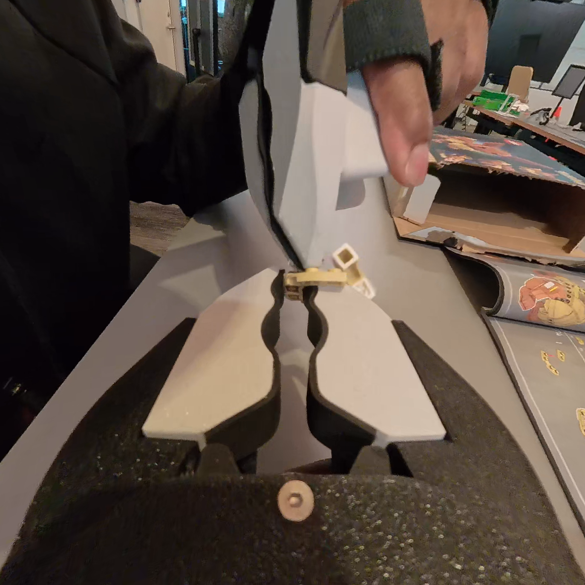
Estimate the distance from the camera to pixel 484,77.
Roughly 186.6 in.
what is distance of pixel 279,181 to the camera
Roughly 4.0 in.
Is pixel 362,343 further away from the camera than pixel 478,100?
No.
Which has the lower depth value, pixel 225,30 or pixel 305,8?
Pixel 305,8.
Could you estimate how far pixel 506,307 is from the camera?
Roughly 10.1 in.
If you stretched a string from pixel 362,343 straight to pixel 225,30, how long would it be?
Roughly 6.6 in.
